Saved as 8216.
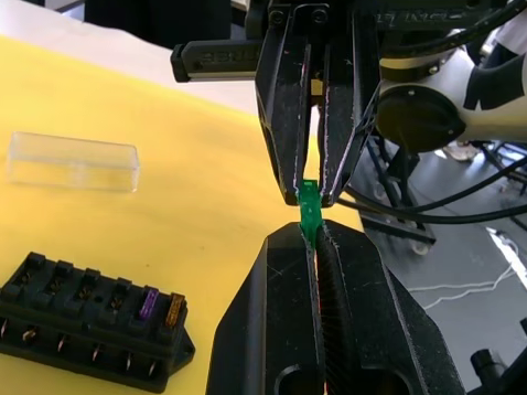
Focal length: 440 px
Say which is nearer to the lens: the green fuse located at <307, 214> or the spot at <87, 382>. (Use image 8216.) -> the green fuse located at <307, 214>
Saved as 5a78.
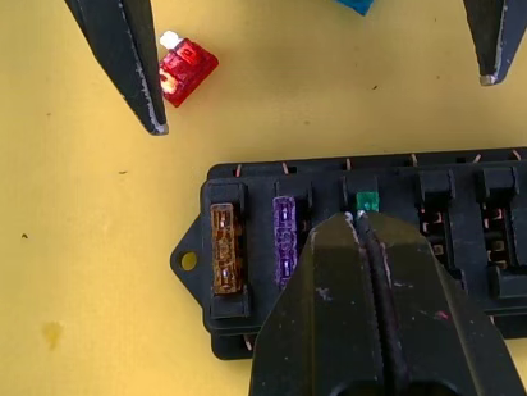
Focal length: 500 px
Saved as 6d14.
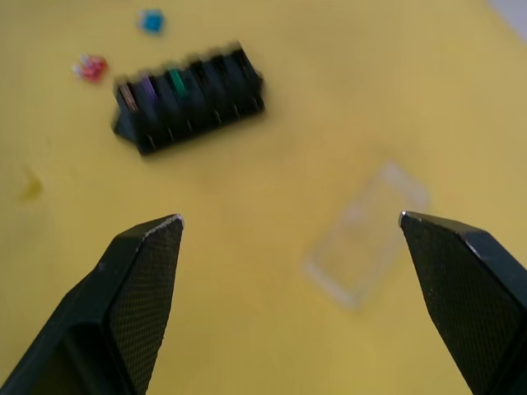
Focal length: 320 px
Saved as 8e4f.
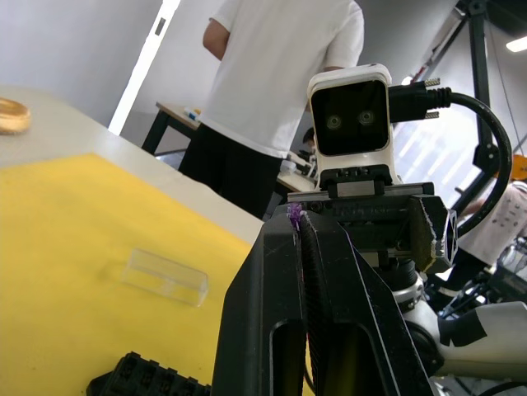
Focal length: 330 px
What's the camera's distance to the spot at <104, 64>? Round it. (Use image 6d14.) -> 9 inches
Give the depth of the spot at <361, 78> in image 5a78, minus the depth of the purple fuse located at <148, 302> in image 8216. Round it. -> -3 inches
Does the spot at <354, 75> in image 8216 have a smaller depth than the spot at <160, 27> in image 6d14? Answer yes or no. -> yes
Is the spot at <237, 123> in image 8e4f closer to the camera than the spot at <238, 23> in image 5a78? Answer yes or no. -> no
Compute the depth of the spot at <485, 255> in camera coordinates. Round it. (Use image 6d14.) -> 3 inches
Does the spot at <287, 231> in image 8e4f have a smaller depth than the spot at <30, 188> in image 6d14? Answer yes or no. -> yes
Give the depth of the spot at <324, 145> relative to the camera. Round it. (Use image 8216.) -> 4 inches
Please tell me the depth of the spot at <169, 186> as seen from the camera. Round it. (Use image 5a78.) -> 6 inches
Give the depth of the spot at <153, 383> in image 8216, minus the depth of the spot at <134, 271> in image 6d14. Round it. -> 6 inches
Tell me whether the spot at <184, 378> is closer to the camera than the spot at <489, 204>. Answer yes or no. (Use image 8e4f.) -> no
